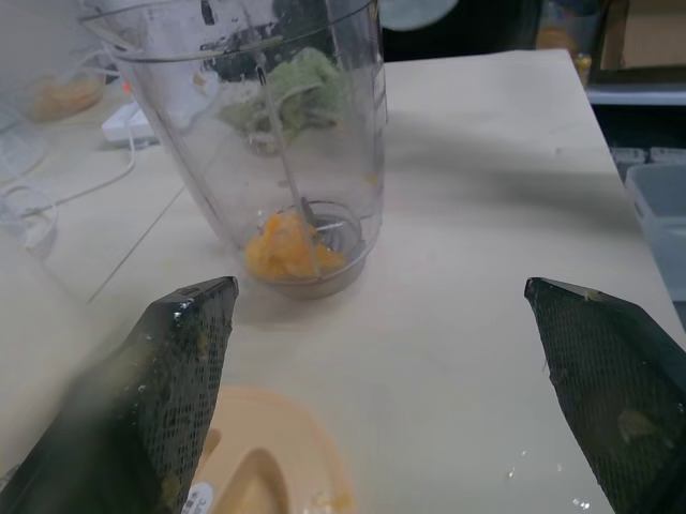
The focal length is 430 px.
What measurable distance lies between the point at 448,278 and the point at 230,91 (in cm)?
17.3

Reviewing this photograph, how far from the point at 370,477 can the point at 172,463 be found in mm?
147

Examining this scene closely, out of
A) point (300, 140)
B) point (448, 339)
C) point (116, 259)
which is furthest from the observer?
point (116, 259)

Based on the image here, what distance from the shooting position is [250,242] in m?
0.235

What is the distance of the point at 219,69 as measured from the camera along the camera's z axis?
6.18 inches

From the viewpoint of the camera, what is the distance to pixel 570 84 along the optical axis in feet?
1.490

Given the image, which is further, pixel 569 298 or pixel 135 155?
pixel 135 155

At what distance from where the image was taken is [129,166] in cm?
44.8

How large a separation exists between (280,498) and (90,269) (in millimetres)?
258

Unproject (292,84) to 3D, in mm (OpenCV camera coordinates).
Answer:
(-21, -70, 168)

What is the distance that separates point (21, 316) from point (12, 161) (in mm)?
398

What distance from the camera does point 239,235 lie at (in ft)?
0.761

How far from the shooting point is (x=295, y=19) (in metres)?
0.154

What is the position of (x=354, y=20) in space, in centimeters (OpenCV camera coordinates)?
(0.4, -9.7, 17.1)

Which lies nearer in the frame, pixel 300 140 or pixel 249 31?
pixel 249 31

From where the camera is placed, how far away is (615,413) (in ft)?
0.222

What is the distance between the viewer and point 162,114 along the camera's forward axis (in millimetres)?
178

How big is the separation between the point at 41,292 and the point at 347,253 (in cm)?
16.0

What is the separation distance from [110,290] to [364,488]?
9.33 inches

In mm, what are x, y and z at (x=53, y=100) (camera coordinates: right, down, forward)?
(-415, -226, 594)

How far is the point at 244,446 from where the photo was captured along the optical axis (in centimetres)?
18.2

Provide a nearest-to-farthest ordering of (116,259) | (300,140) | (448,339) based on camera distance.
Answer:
(300,140), (448,339), (116,259)

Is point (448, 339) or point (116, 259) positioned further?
point (116, 259)
